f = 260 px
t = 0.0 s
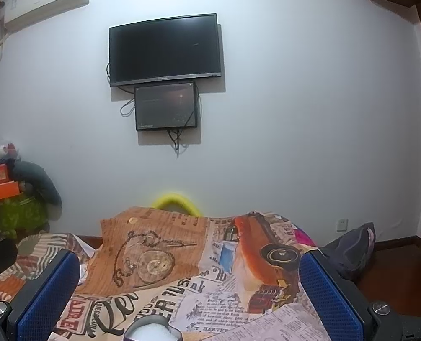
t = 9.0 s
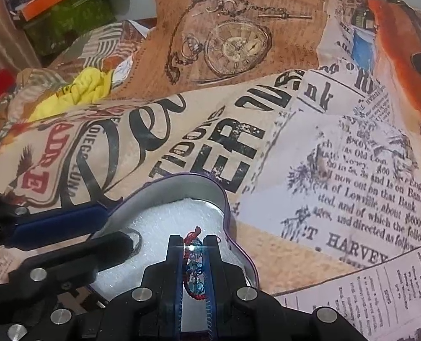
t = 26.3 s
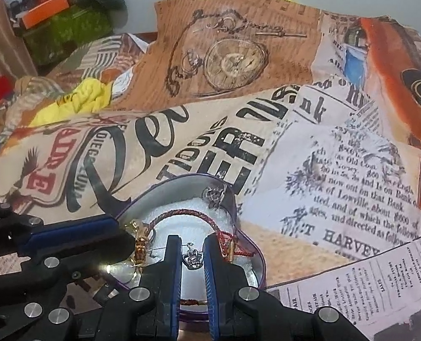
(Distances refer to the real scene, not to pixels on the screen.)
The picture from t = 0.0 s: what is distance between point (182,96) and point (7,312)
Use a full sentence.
Point (7,312) lies at a distance from point (182,96) of about 5.2 feet.
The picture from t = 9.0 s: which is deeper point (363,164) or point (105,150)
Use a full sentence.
Of the two, point (363,164) and point (105,150), the farther is point (105,150).
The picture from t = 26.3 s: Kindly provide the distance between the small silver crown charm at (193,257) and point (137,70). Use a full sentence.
The distance of the small silver crown charm at (193,257) from point (137,70) is about 1.8 feet.
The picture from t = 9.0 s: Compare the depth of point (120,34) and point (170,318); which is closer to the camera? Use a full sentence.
When point (120,34) and point (170,318) are compared by distance to the camera, the closer is point (170,318).
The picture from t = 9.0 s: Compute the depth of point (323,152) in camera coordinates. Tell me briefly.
Point (323,152) appears at a camera distance of 0.6 feet.
